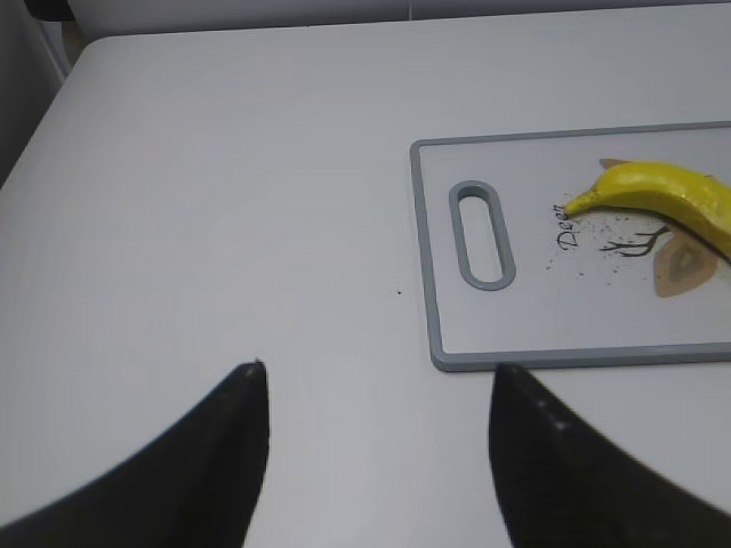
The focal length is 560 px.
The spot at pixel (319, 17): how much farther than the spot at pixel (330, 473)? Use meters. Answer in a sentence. Depth difference is 0.326 m.
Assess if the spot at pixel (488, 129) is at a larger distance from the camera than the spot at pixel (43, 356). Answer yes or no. yes
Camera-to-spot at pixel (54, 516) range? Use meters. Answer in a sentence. The spot at pixel (54, 516) sits about 0.065 m away.
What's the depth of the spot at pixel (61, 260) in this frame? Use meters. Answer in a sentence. The spot at pixel (61, 260) sits about 0.443 m away.
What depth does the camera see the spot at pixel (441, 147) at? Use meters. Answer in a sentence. That's 0.494 m.
